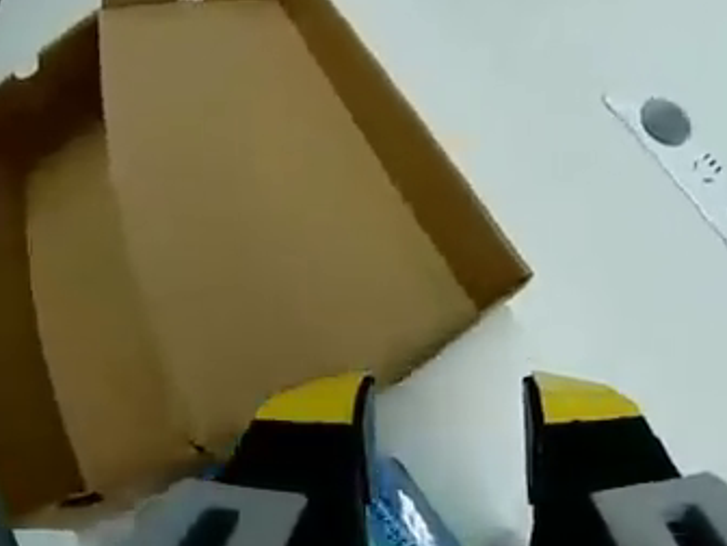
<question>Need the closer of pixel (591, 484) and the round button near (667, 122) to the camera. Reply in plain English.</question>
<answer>That's pixel (591, 484).</answer>
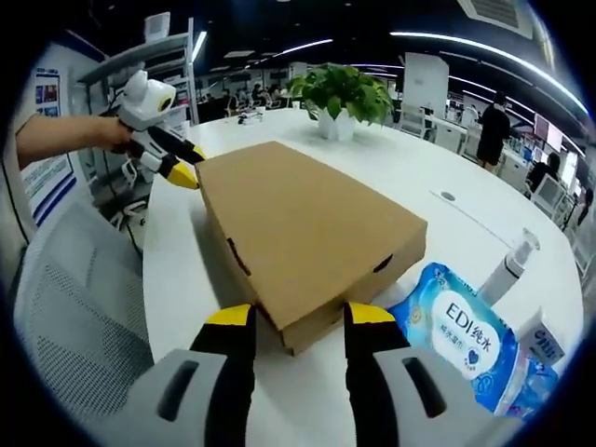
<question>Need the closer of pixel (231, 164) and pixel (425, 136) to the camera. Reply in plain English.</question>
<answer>That's pixel (231, 164).</answer>
